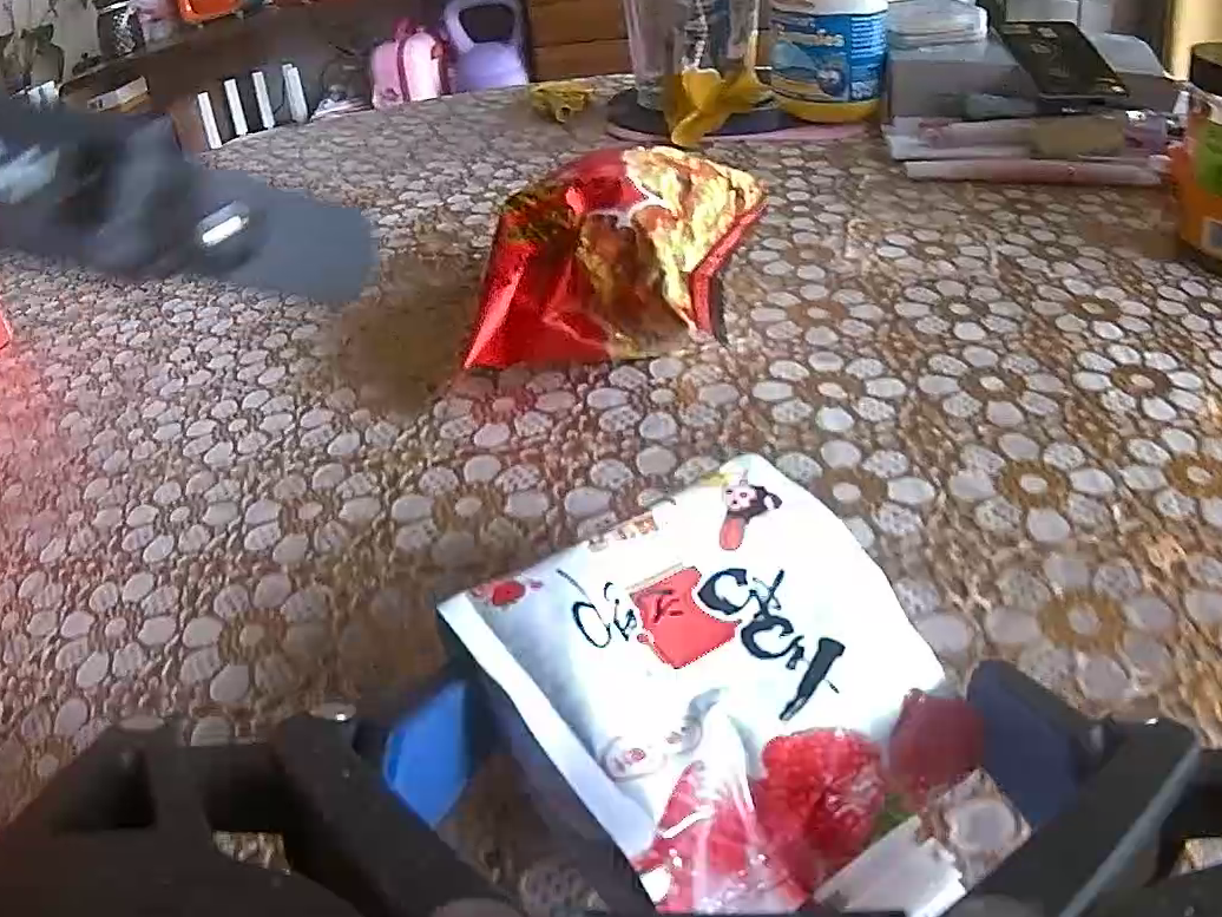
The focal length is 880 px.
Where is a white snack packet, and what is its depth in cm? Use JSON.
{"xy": [709, 640], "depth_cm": 12.2}
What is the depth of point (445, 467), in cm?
23.1
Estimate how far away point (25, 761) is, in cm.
15.1
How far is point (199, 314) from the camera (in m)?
0.326
